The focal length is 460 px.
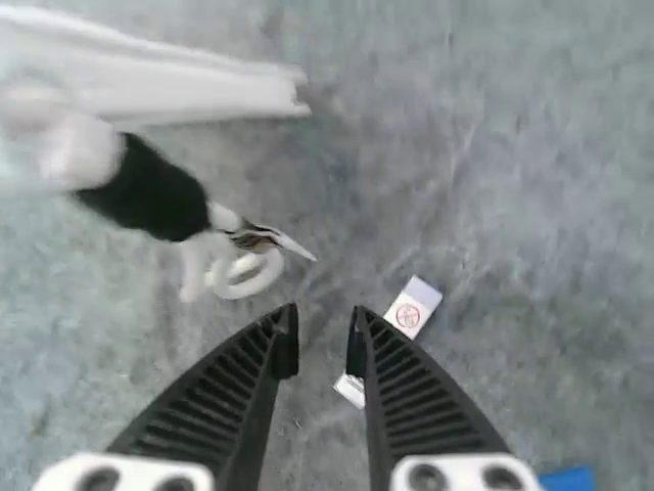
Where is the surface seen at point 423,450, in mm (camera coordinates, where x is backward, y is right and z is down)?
(-83, 16, 37)

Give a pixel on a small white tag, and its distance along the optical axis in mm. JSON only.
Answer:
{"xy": [412, 311], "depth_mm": 203}

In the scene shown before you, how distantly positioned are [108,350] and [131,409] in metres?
0.034

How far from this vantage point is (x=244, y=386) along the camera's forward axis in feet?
0.326

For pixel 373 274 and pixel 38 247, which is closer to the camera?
pixel 373 274

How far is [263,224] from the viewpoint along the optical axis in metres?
0.243

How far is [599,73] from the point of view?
246 millimetres

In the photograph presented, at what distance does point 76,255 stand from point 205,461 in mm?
245

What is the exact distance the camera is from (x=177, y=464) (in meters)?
0.076

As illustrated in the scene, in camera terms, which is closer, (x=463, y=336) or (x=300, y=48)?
(x=463, y=336)

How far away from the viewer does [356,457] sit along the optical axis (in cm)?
20.1

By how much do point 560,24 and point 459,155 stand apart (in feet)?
0.326

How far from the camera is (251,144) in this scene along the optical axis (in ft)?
0.853

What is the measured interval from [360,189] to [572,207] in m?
0.101

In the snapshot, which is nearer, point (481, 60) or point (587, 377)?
point (587, 377)

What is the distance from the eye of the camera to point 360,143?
255mm

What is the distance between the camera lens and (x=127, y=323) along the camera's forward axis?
0.245 metres

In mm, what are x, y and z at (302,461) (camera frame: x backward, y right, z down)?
(-206, -15, 96)
